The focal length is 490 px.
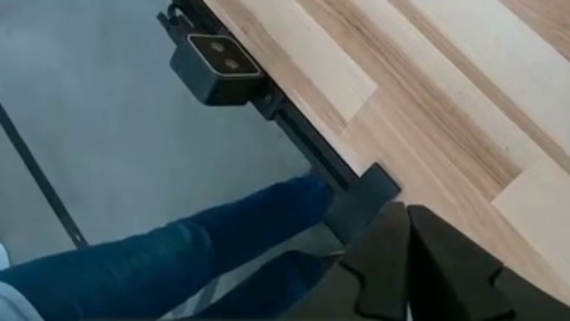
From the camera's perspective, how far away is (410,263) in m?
0.08

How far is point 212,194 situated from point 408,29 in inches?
52.74

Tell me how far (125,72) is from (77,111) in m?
0.32

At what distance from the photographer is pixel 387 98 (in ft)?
1.01

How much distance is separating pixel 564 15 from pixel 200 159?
1.42 metres

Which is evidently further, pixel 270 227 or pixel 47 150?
pixel 47 150

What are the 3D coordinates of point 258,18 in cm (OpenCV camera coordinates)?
(-1.9, -10.5, 36.2)

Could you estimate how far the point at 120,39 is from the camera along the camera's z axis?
5.795ft

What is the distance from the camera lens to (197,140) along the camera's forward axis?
1598 millimetres

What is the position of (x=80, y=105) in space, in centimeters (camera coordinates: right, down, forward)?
(-75.3, -20.7, 194.5)

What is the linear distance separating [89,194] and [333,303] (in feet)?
6.74

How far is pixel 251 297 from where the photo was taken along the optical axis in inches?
45.46

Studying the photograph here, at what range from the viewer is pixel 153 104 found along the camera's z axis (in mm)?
1699

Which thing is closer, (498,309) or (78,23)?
(498,309)

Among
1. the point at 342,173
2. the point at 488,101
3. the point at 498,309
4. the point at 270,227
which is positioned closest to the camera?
the point at 498,309

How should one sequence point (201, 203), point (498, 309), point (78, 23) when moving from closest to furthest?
point (498, 309) < point (201, 203) < point (78, 23)

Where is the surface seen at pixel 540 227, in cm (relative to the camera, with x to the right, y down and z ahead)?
(14.4, 3.8, 25.8)

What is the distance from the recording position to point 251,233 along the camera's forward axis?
3.536 ft

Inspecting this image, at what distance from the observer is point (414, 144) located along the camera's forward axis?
29.9 centimetres

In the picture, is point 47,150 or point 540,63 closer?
point 540,63

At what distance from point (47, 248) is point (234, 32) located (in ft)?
6.90

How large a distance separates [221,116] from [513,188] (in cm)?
130.8

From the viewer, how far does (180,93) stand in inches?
63.62
